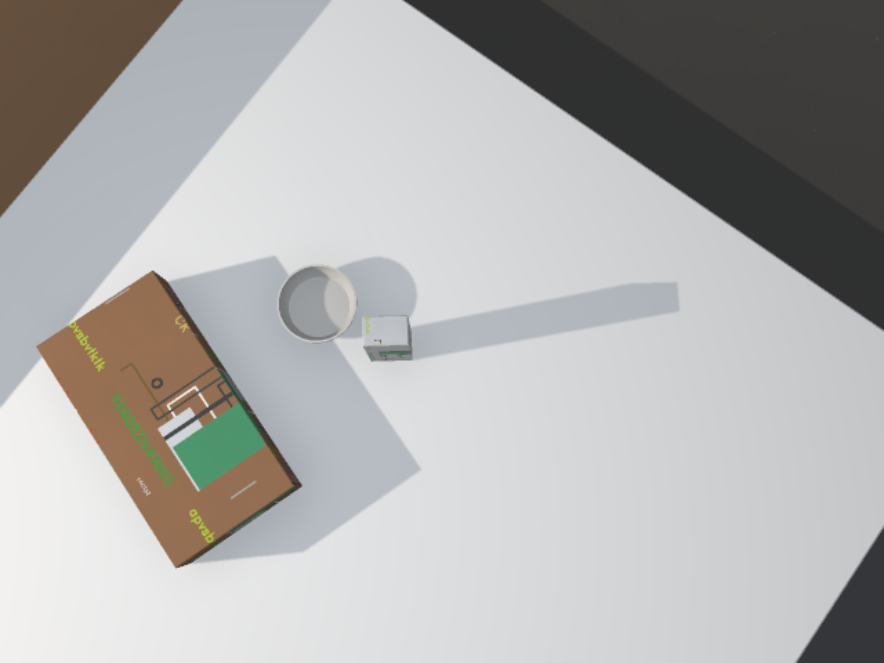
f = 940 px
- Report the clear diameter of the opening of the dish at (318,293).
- 6.3 centimetres
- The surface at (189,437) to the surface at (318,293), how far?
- 15.9 centimetres
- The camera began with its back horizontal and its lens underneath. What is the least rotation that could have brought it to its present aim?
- 9 degrees
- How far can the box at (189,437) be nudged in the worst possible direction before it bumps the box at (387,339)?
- 10.4 centimetres
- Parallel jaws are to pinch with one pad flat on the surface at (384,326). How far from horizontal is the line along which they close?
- 90 degrees
